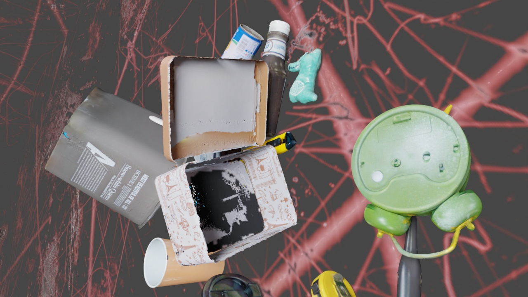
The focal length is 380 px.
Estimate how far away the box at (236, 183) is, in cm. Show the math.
Endpoints: (184, 56), (215, 263)
Physical size ≈ 29.1 cm
Size in pixels = sqrt((215 - 184)^2 + (263 - 56)^2) = 209 px
Depth = focal length * physical size / size in pixels = 380 * 29.1 / 209 = 52.9 cm
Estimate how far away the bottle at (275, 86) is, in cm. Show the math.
Endpoints: (277, 20), (268, 139)
Physical size ≈ 20.2 cm
Size in pixels = sqrt((277 - 268)^2 + (139 - 20)^2) = 119 px
Depth = focal length * physical size / size in pixels = 380 * 20.2 / 119 = 64.5 cm
